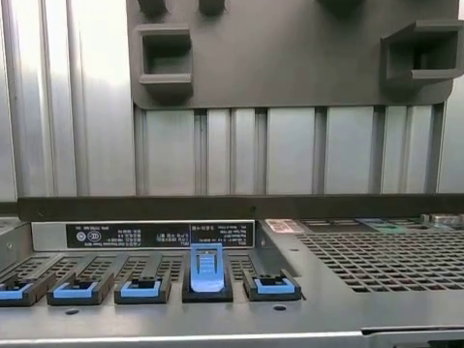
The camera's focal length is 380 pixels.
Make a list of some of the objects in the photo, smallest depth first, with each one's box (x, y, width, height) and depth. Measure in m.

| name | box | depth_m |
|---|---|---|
| blue and black latch | [114, 271, 57, 33] | 0.116 |
| blue and black latch | [46, 267, 69, 39] | 0.116 |
| blue and black latch | [243, 270, 58, 31] | 0.117 |
| blue and black latch | [182, 243, 50, 58] | 0.123 |

